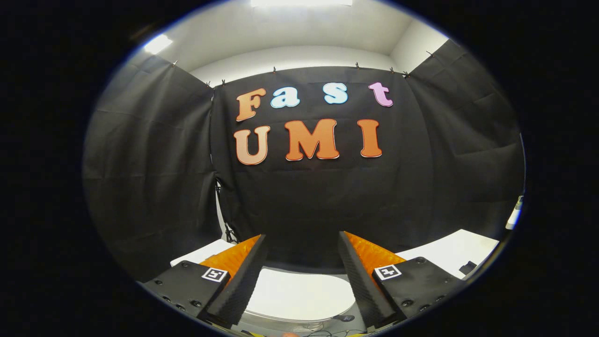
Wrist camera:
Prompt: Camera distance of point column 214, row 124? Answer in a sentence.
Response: The camera is 119.3cm from point column 214, row 124.

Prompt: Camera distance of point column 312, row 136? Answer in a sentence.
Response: The camera is 106.0cm from point column 312, row 136.

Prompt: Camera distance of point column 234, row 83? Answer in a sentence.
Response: The camera is 118.2cm from point column 234, row 83.

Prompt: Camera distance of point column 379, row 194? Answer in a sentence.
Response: The camera is 100.9cm from point column 379, row 194.

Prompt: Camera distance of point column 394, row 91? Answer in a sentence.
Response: The camera is 97.5cm from point column 394, row 91.

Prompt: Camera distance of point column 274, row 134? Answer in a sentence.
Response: The camera is 110.3cm from point column 274, row 134.

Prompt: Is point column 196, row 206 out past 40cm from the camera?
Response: yes

